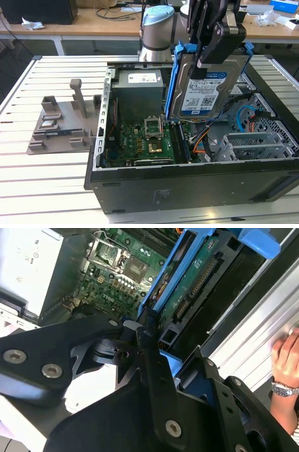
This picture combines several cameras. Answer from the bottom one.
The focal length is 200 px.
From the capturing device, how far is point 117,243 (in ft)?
1.266

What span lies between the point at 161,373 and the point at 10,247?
0.968 ft

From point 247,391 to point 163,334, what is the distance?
0.061 m

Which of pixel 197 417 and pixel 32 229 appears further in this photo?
pixel 32 229

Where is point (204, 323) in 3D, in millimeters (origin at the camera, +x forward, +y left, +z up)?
(130, -36, 11)

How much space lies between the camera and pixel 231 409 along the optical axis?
0.286 ft

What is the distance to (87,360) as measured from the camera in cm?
10.6

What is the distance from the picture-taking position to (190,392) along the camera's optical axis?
0.119 m

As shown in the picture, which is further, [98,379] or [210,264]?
[98,379]

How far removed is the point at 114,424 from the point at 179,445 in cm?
2.1

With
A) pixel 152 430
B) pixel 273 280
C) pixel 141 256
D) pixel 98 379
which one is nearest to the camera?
pixel 152 430

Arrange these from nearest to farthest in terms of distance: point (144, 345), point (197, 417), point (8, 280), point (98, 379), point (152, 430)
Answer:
point (152, 430) → point (197, 417) → point (144, 345) → point (8, 280) → point (98, 379)

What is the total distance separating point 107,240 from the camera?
1.235 feet

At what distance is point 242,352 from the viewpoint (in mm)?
513

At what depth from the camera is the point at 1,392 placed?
0.064m

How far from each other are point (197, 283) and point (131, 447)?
96 millimetres

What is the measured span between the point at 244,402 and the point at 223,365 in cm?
45.7

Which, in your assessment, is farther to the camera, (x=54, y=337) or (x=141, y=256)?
(x=141, y=256)

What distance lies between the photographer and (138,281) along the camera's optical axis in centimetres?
42.2

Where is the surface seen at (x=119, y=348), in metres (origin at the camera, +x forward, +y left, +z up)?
(0.112, 0.016, -0.004)

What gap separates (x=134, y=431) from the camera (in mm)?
67

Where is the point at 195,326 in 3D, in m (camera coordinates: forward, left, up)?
(0.132, -0.030, 0.009)
